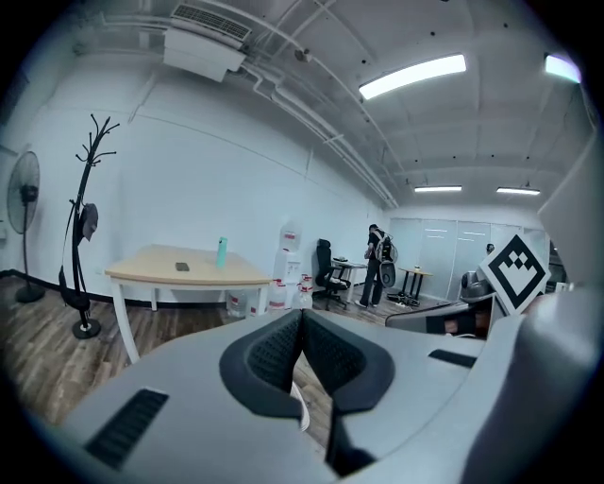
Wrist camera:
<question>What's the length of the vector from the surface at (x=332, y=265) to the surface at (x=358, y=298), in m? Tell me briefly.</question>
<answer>1.16 meters or so.</answer>
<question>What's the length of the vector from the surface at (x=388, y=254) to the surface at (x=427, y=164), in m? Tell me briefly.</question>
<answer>4.08 meters or so.</answer>
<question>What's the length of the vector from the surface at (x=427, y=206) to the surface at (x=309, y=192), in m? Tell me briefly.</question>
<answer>5.52 meters or so.</answer>
